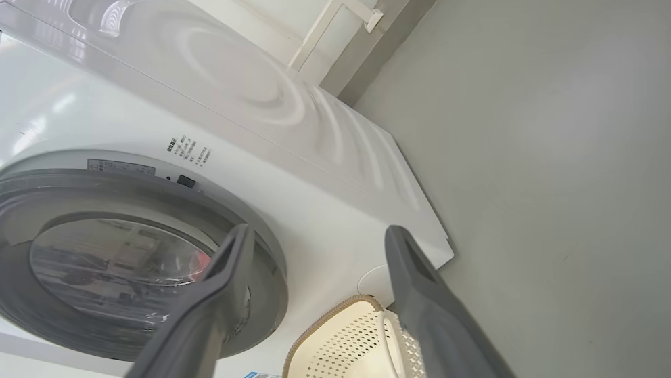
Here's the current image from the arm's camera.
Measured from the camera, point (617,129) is 51 cm away.
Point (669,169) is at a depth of 44 cm.
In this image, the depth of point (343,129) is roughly 74 cm.
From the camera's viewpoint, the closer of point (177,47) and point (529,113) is point (177,47).
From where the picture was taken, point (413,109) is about 98 cm away.
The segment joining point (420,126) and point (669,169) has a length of 54 cm.
